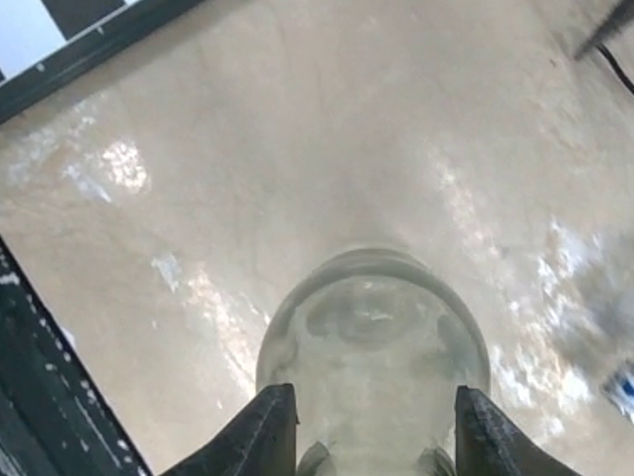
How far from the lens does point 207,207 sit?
1.332 ft

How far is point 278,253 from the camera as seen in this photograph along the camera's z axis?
40.6 cm

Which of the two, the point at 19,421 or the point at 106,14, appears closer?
the point at 106,14

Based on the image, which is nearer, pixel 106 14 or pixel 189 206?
pixel 106 14

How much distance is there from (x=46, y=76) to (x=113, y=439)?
198mm

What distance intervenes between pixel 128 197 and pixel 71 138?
0.04m

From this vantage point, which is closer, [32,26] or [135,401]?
[32,26]

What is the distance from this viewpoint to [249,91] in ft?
1.31

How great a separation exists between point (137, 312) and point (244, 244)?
0.07 meters

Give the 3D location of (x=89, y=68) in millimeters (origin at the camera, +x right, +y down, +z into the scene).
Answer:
(-111, -83, 383)

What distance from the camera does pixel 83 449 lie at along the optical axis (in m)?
0.42

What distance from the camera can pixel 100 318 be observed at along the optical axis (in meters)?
0.41

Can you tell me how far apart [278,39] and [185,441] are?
0.747 feet

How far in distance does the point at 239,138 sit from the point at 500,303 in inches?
6.63

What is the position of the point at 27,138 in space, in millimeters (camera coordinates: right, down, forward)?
(-152, -51, 408)

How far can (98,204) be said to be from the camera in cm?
41.0

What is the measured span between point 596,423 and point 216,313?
22.7 cm

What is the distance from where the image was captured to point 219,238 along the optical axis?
0.41 m

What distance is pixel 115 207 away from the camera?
0.41 metres

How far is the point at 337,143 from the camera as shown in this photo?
0.40 metres

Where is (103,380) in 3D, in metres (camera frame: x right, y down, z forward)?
(-0.120, 0.081, 0.418)
